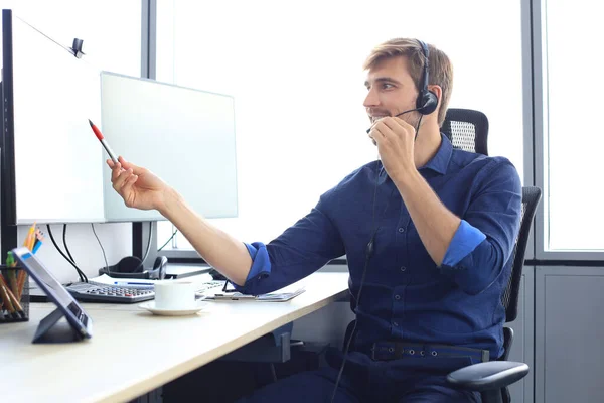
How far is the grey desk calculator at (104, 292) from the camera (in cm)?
142.3
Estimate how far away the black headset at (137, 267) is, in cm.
185.5
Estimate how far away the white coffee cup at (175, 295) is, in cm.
120.2
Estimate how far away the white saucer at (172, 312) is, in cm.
119.6
